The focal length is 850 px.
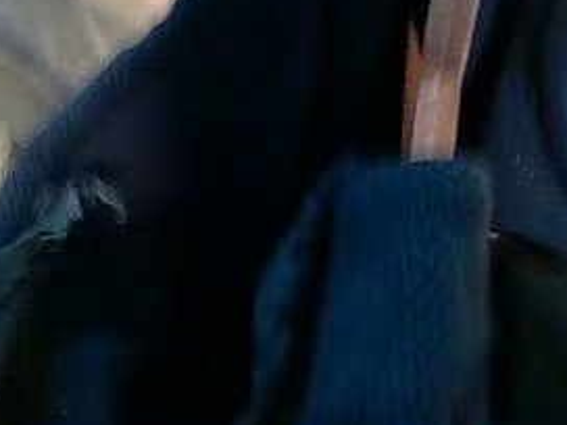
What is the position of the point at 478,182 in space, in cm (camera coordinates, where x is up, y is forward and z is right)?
(0.4, 9.2, 2.1)

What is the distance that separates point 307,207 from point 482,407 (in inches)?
1.12

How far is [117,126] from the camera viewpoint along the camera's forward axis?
4.20 inches

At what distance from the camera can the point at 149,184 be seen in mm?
112

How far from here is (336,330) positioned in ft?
0.31

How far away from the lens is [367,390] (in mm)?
92

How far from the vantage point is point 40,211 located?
0.11 meters

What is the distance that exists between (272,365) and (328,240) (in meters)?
0.02

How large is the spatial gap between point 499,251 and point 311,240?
22 mm

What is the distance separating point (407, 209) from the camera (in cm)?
9.2

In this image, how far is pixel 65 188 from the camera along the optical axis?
0.11 m

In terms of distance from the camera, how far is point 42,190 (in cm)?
10.9

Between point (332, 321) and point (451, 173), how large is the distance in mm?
21

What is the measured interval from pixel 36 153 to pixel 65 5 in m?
0.35

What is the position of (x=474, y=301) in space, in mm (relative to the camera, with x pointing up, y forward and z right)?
(-9, 92, 20)

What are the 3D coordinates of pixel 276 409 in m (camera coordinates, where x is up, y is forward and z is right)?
(-0.022, 0.096, -0.001)

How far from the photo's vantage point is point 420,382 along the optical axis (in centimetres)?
9.0
